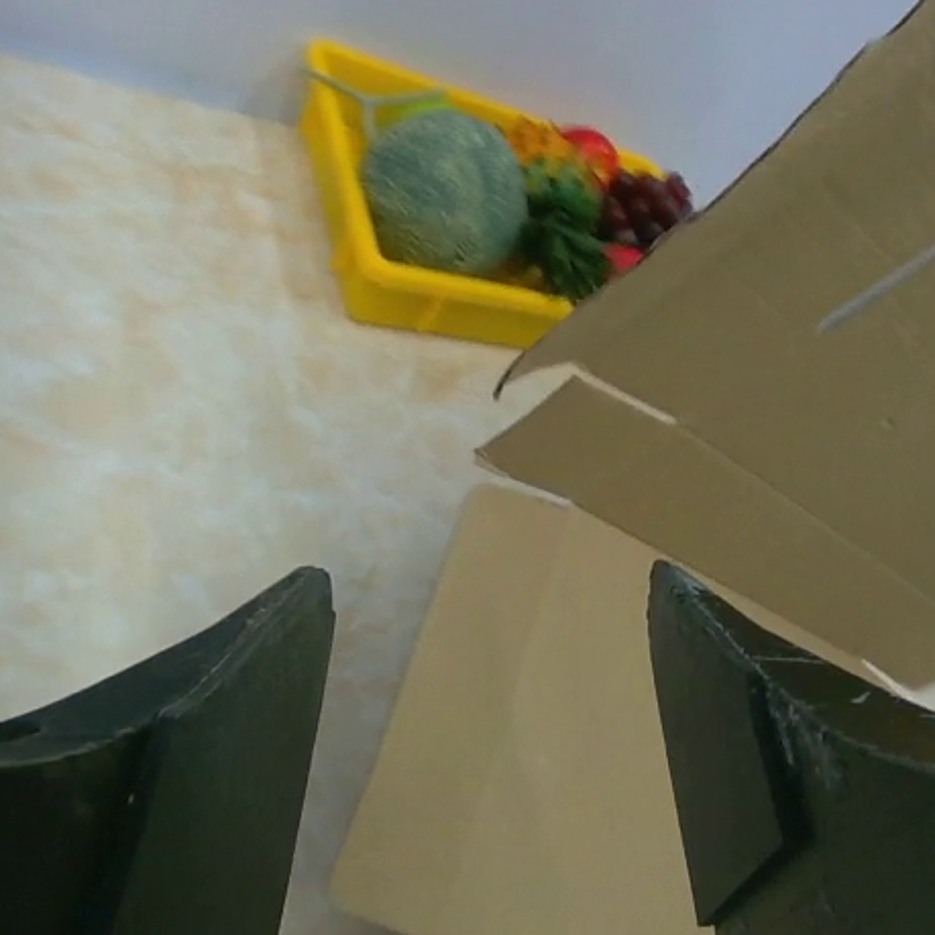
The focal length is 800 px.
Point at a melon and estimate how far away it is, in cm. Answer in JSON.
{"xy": [441, 174], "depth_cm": 50.2}
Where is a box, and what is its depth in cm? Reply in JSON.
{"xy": [396, 296], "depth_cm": 52.7}
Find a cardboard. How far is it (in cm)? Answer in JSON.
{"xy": [870, 353], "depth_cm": 29.0}
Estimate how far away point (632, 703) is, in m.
0.344
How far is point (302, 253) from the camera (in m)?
0.559
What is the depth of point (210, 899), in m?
0.087
